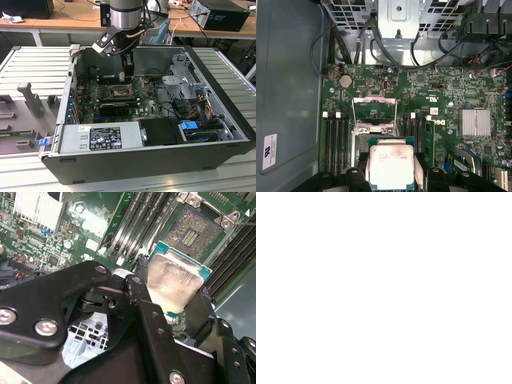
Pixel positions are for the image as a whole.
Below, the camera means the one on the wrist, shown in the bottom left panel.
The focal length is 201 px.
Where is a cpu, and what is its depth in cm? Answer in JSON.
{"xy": [174, 282], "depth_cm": 14.5}
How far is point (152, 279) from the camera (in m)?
0.144
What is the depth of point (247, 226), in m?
0.222
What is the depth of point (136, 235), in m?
0.229
